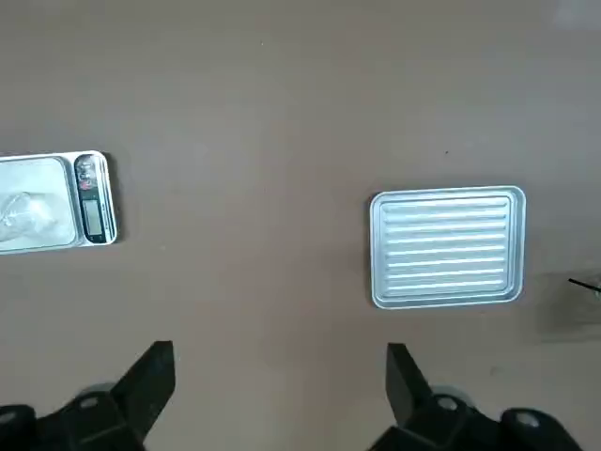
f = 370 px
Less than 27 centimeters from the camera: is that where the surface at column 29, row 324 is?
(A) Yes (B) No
B
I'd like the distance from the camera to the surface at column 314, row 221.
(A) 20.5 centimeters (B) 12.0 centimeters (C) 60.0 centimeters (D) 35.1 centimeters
C
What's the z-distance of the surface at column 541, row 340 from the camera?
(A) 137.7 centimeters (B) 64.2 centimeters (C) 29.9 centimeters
B
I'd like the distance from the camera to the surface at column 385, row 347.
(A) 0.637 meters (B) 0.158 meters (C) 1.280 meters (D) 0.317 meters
A
